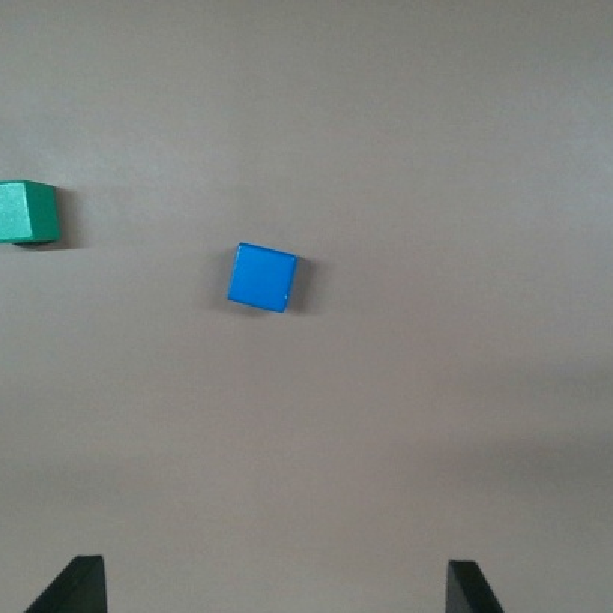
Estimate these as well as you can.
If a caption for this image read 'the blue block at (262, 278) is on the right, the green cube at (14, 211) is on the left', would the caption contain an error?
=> No
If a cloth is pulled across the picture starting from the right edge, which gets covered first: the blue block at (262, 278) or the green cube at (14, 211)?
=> The blue block
